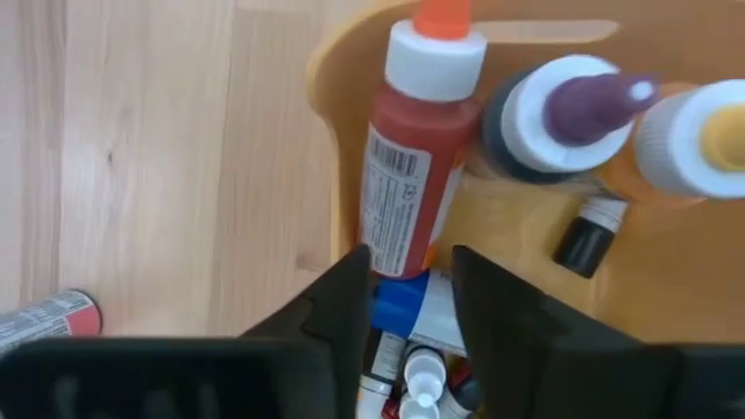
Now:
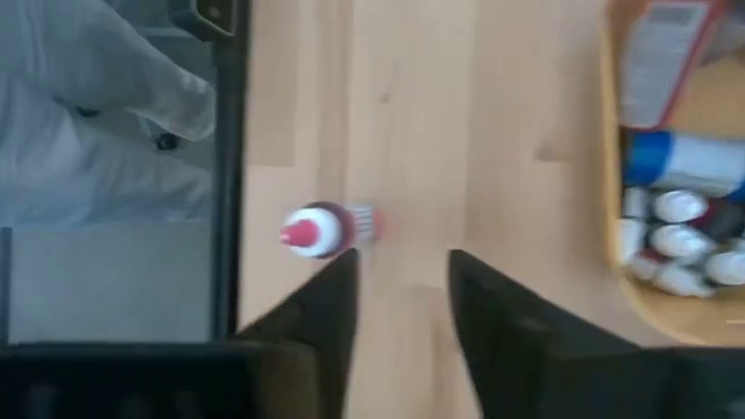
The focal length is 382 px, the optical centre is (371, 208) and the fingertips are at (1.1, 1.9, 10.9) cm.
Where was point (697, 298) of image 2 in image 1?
out of view
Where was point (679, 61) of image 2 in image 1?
[410, 213]
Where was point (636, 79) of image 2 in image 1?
[368, 218]
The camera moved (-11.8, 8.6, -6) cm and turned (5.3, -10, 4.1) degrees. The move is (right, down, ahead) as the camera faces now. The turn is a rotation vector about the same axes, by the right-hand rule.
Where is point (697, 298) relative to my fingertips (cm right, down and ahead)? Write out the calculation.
In image 1: out of view, so can't triangulate
Depth by eye: about 21.5 cm
Right of the camera: about 18.6 cm
Down from the camera: about 5.2 cm
From the fingertips = (right, down, depth) - fingertips = (18.6, 5.2, 21.5) - (1.1, 1.9, 10.9) = (17.5, 3.3, 10.6) cm
Between the fingers? no
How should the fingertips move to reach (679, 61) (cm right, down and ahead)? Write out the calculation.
In image 1: (410, 213)
Lens distortion: small
Corrected for the turn = (410, 213) rotated by (-5.3, 10, -4.1) degrees = (481, 244)
Parallax in x = 481 - 679 = -198 px
Pixels from centre = 481 - 371 = 110 px
Depth = (focal length * move right - pixels from centre * move ahead) / parallax = (382 * (-11.8) - 110 * (-6)) / (-198) = (-4507.6 - (-660)) / (-198) = -3847.6 / (-198) = 19.4 cm
Right of the camera: about 15.9 cm
Down from the camera: about -7.6 cm
From the fingertips = (right, down, depth) - fingertips = (15.9, -7.6, 19.4) - (1.1, 1.9, 10.9) = (14.8, -9.5, 8.5) cm
Between the fingers? no
